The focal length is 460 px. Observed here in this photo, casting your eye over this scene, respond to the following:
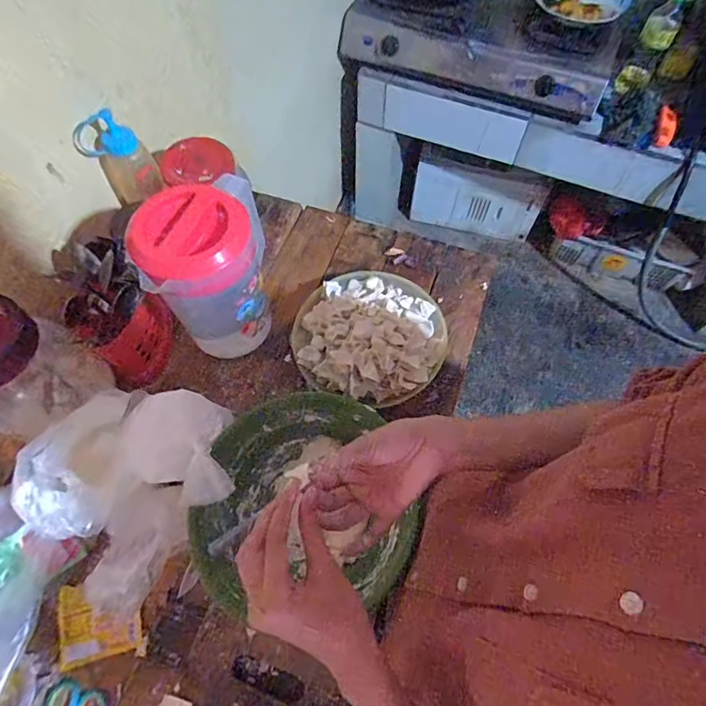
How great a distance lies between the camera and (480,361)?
1511 mm

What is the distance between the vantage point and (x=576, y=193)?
5.131ft

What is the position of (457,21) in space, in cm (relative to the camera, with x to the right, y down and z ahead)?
(29.8, -94.3, 124.5)

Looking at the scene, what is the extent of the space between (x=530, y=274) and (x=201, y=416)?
1487mm

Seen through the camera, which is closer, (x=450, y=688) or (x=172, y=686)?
(x=450, y=688)

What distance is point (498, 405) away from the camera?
57.14 inches

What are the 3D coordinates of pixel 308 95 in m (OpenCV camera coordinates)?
(-0.135, -0.795, 1.376)

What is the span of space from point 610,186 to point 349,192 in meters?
0.866

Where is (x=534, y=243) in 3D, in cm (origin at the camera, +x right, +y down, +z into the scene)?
(69.5, -42.4, 169.8)

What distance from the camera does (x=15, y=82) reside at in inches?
21.53

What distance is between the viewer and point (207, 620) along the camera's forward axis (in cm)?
53.2

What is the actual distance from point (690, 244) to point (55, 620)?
73.11 inches

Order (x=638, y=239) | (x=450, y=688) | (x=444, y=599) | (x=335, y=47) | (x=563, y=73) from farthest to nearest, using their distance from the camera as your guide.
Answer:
(x=638, y=239) → (x=335, y=47) → (x=563, y=73) → (x=444, y=599) → (x=450, y=688)

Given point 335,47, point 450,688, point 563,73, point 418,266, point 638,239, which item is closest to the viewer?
point 450,688

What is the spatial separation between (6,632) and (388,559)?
395mm

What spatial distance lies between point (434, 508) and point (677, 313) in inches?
71.46

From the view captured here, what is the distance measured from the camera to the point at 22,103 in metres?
0.561

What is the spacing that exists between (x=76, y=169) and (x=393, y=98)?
96.5cm

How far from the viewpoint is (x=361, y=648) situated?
1.116 ft

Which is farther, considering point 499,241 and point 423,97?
point 499,241

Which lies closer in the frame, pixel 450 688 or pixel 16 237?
pixel 450 688

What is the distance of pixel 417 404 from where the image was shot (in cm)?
64.6

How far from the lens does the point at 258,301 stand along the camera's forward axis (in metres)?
0.582
